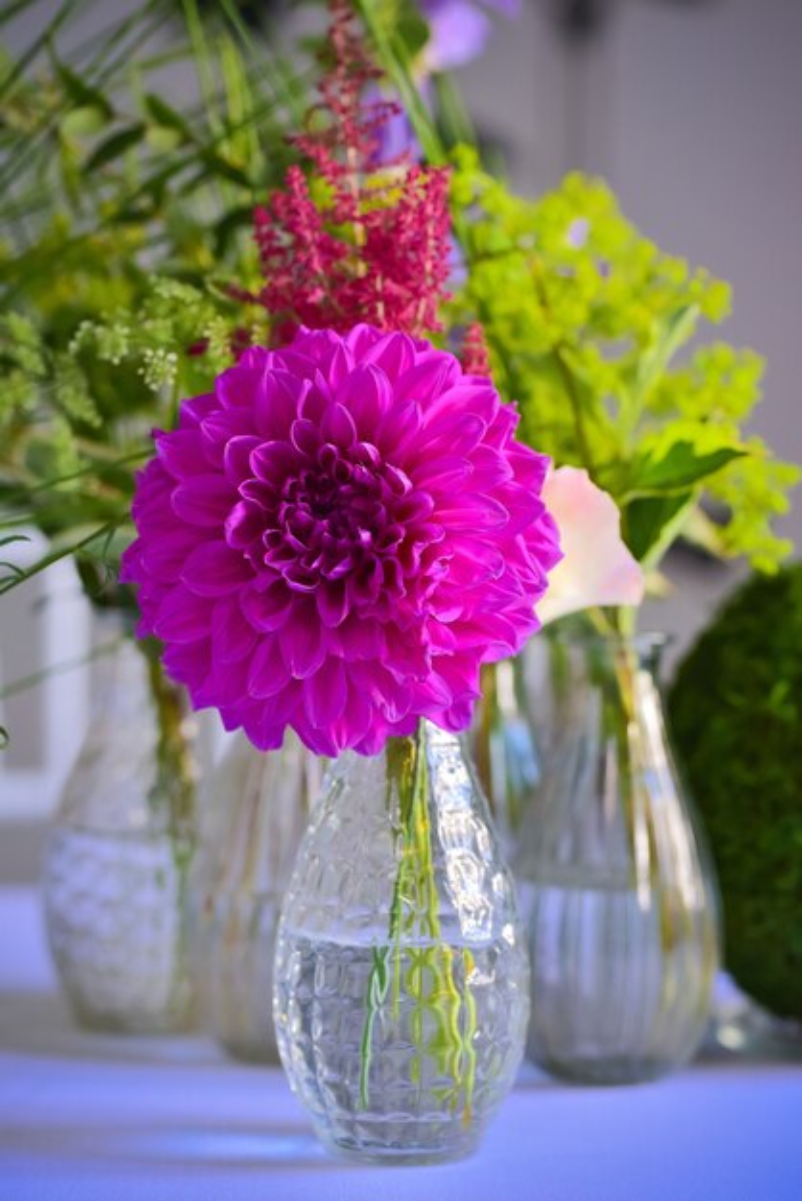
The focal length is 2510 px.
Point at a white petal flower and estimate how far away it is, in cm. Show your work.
Location: (588, 549)
Edges: (574, 467), (595, 603)
Span in pixels = sqrt((595 - 574)**2 + (603 - 467)**2) = 138 px
Actual span ~ 4.2 cm
Distance from the camera = focal length * actual span / span in pixels = 2510 * 4.2 / 138 = 76.4 cm
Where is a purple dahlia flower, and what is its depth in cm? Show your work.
Location: (342, 541)
Edges: (185, 683), (499, 400)
Span in pixels = sqrt((499 - 185)**2 + (683 - 400)**2) = 423 px
Actual span ~ 11.3 cm
Distance from the camera = focal length * actual span / span in pixels = 2510 * 11.3 / 423 = 67.1 cm
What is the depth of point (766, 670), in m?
0.879
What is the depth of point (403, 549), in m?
0.666
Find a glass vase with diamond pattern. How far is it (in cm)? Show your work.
Location: (401, 960)
Edges: (398, 1159), (424, 722)
Span in pixels = sqrt((424 - 398)**2 + (1159 - 722)**2) = 438 px
Actual span ~ 12.8 cm
Distance from the camera = focal length * actual span / span in pixels = 2510 * 12.8 / 438 = 73.4 cm
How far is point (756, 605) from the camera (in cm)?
90.2
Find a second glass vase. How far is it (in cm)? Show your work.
Location: (616, 879)
Edges: (605, 637), (620, 1083)
Span in pixels = sqrt((620 - 605)**2 + (1083 - 637)**2) = 446 px
Actual span ~ 14.9 cm
Distance from the camera = focal length * actual span / span in pixels = 2510 * 14.9 / 446 = 83.9 cm
